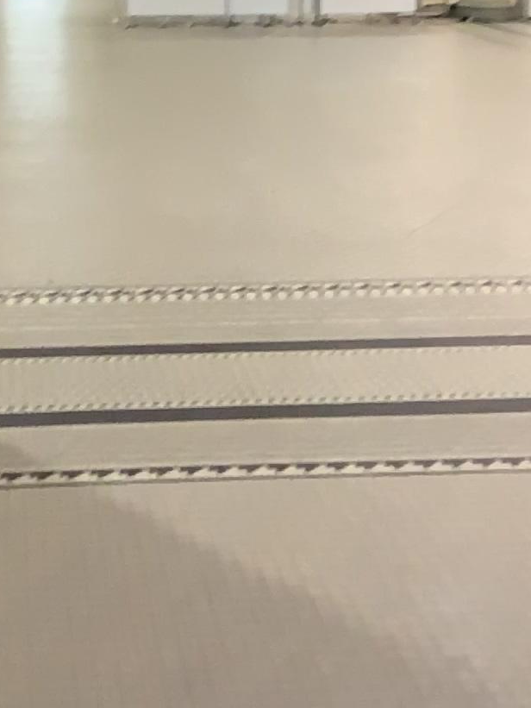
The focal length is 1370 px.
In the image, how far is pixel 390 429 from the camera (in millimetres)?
4097

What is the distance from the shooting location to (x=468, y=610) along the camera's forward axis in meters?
3.12

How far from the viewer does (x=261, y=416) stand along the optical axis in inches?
164

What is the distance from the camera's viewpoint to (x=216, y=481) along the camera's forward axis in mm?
3712

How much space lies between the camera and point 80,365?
4482 millimetres

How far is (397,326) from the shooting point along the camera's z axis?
494cm

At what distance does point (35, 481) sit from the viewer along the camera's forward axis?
3.66 meters
